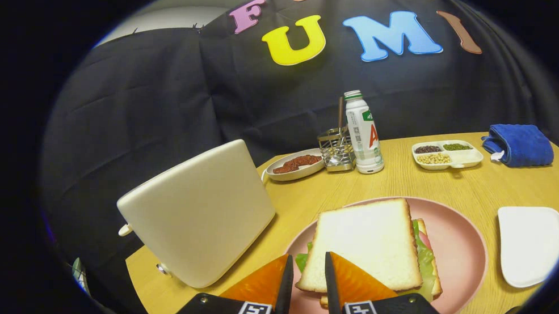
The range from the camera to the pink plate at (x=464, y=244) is 9.8 centimeters.
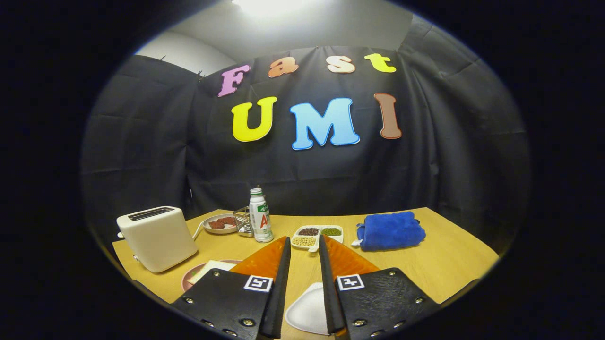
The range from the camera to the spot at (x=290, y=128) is 82.8 centimeters.
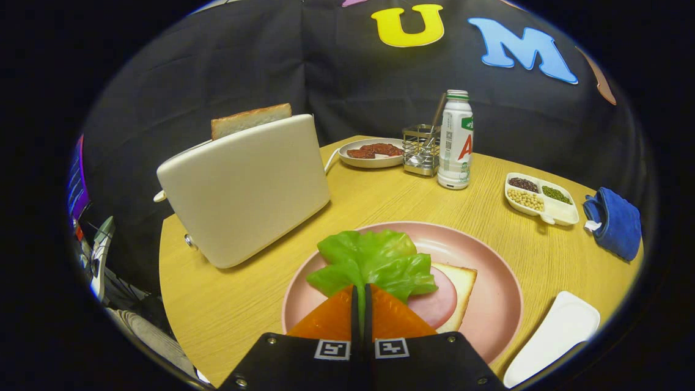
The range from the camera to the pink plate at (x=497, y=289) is 13.6 centimeters.
